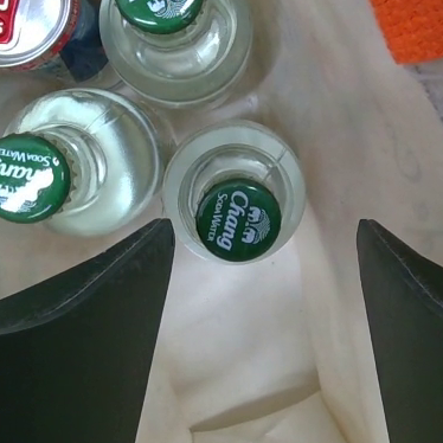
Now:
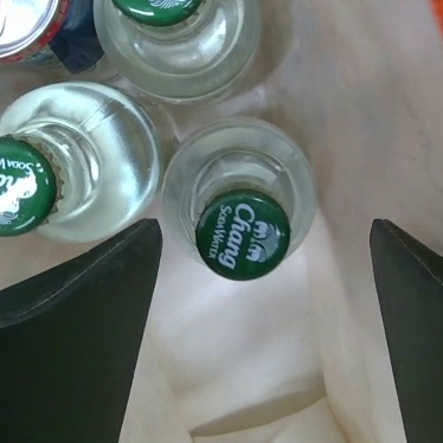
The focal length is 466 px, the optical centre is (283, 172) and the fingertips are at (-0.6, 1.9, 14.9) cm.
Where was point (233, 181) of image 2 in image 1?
[228, 173]
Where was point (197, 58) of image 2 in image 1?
[194, 65]
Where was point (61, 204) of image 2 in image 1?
[73, 194]
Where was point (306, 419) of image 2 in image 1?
[301, 412]
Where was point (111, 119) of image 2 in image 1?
[116, 121]
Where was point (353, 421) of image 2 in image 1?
[346, 412]
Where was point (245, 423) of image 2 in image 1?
[243, 417]
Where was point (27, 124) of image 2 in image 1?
[41, 125]
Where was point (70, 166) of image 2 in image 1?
[81, 161]
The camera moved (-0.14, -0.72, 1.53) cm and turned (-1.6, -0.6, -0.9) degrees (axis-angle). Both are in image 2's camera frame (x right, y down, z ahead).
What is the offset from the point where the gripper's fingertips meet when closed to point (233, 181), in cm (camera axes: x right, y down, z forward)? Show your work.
In image 1: (228, 173)
Lens distortion: small
Without the rotation = (228, 173) rotated by (1.6, 0.6, 0.9) degrees = (233, 159)
Parallax in y = 159 - 181 = -22 px
Pixels from centre = 159 - 172 = -13 px
Depth = (focal length * move down - pixels from centre * move ahead) / parallax = (466 * (-0.72) - (-13) * 1.53) / (-22) = (-335.52 - (-19.89)) / (-22) = -315.63 / (-22) = 14.3 cm
Right of the camera = (x - centre x) * depth / focal length = (233 - 283) * 14.3 / 466 = -1.5 cm
Down from the camera = (y - centre y) * depth / focal length = (181 - 172) * 14.3 / 466 = 0.3 cm
From the fingertips = (right, down, depth) - fingertips = (-1.5, 0.3, 14.3) - (-0.6, 1.9, 14.9) = (-0.9, -1.6, -0.6) cm
Is that point where the fingertips would close? maybe
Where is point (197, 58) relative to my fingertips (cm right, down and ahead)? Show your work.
In image 1: (194, 65)
Lens distortion: small
Without the rotation = (194, 65) rotated by (1.6, 0.6, 0.9) degrees = (200, 50)
Parallax in y = 50 - 58 = -8 px, too small to triangulate
Depth ≈ 16.5 cm
Right of the camera = (x - centre x) * depth / focal length = (197 - 283) * 16.5 / 466 = -3.0 cm
Down from the camera = (y - centre y) * depth / focal length = (58 - 172) * 16.5 / 466 = -4.0 cm
From the fingertips = (right, down, depth) - fingertips = (-3.0, -4.0, 16.5) - (-0.6, 1.9, 14.9) = (-2.4, -5.9, 1.6) cm
Is that point where the fingertips would close? no
